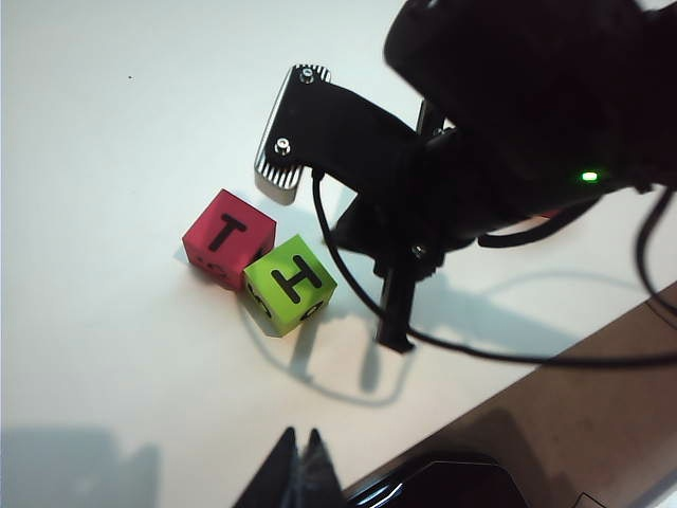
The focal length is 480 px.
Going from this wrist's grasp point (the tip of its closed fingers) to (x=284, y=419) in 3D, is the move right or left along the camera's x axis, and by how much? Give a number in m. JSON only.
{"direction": "left", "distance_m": 0.039}

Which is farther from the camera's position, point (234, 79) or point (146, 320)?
point (234, 79)

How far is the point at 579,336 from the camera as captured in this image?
17.17 inches

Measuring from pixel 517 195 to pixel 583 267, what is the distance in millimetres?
304

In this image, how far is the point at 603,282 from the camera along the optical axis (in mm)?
462

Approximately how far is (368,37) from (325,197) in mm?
199

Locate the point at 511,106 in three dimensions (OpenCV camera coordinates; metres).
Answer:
(0.056, -0.051, 0.166)

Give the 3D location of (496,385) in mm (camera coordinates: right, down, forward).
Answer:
(126, 110, 406)

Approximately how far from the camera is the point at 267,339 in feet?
1.265

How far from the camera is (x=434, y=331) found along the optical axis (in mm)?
414

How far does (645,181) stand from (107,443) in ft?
1.183

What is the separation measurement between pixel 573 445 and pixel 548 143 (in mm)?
1201

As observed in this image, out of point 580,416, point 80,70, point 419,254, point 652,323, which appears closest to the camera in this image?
point 419,254

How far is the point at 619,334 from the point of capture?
1274 millimetres

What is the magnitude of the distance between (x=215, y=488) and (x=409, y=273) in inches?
8.78

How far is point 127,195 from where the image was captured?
0.406m

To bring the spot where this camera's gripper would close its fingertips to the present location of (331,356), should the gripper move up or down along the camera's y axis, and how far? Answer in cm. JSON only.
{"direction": "down", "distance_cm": 4.4}

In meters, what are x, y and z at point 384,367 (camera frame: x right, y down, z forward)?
(0.030, 0.092, 0.394)

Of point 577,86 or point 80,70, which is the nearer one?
point 577,86

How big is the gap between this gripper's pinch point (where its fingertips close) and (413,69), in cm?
13.1

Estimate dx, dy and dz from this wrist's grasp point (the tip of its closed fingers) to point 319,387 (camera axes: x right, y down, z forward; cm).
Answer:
(-1.3, 6.7, 28.5)

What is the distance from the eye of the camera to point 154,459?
1.123 feet

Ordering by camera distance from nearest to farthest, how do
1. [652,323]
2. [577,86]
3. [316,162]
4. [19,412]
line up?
[577,86], [316,162], [19,412], [652,323]

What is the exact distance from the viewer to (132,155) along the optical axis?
1.375 feet

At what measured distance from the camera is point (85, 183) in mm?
403

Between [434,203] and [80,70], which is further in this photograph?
[80,70]

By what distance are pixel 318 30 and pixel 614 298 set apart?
39.9 centimetres
